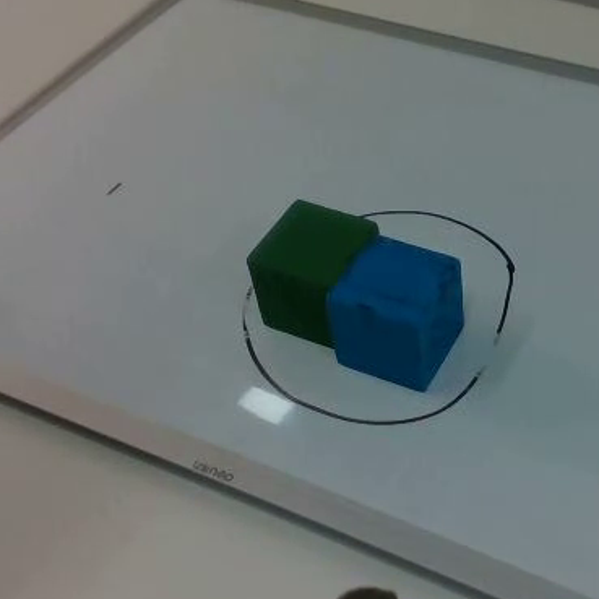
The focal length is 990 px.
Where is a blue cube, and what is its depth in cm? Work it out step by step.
Location: (396, 305)
Opposite edges: (373, 376), (416, 246)
Size in the image = sqrt((416 - 373)**2 + (376 - 246)**2) = 137 px
Physical size ~ 6.7 cm
Depth = focal length * physical size / size in the image = 990 * 6.7 / 137 = 48.4 cm
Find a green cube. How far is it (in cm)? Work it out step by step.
Location: (309, 249)
Opposite edges: (279, 328), (328, 208)
Size in the image = sqrt((328 - 279)**2 + (328 - 208)**2) = 130 px
Physical size ~ 6.7 cm
Depth = focal length * physical size / size in the image = 990 * 6.7 / 130 = 51.0 cm
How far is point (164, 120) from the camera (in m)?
0.654
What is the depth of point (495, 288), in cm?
53.8
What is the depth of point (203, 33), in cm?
72.4
